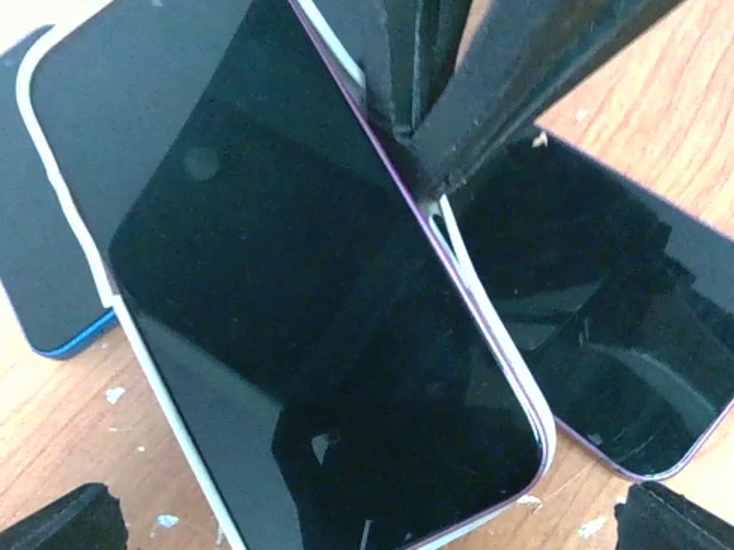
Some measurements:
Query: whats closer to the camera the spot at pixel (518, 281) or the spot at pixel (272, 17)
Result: the spot at pixel (272, 17)
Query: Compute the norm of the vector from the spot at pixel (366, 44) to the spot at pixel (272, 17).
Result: 1.1 in
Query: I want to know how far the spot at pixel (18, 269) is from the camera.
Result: 8.3 in
